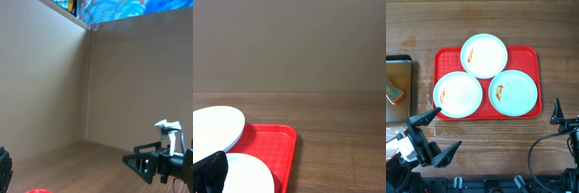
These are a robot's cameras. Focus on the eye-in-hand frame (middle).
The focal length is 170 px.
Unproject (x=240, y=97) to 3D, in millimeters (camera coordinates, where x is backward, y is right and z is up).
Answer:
(-640, -170, -3)

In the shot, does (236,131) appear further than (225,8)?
No

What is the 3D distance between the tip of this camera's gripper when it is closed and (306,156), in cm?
27.0

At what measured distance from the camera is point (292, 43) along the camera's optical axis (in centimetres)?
56.3

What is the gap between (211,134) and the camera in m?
0.424

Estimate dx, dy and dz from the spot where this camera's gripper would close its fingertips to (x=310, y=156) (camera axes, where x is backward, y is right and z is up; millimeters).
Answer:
(-254, 31, -86)

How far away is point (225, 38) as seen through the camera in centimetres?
59.6

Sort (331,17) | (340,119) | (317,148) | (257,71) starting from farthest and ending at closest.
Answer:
1. (257,71)
2. (331,17)
3. (340,119)
4. (317,148)

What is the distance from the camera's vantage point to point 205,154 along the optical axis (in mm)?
372

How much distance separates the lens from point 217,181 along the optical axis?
0.298 ft

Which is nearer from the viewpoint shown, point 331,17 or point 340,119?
point 340,119

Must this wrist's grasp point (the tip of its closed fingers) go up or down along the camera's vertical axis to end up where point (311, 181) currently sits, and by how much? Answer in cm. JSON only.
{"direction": "down", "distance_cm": 11.1}

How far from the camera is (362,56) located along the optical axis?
54.0 centimetres

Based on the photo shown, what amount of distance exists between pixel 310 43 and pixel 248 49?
0.207m

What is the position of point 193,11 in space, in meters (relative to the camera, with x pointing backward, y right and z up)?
(-0.576, -0.296, 0.263)

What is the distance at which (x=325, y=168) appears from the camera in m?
0.317

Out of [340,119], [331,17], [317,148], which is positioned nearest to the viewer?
[317,148]

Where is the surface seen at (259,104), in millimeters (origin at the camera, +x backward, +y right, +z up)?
(-575, -95, -27)

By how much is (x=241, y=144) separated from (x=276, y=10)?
1.291 feet

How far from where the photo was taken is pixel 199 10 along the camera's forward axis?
57.2cm

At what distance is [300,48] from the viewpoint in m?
0.565

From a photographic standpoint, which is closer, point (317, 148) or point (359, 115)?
point (317, 148)

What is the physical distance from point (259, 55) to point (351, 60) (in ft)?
1.006

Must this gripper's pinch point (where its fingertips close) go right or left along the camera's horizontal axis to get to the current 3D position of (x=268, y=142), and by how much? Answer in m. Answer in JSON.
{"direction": "left", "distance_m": 0.056}

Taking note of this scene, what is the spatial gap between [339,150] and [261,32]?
1.402 feet

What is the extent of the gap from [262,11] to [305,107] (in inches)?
12.60

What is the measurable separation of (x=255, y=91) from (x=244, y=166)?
370mm
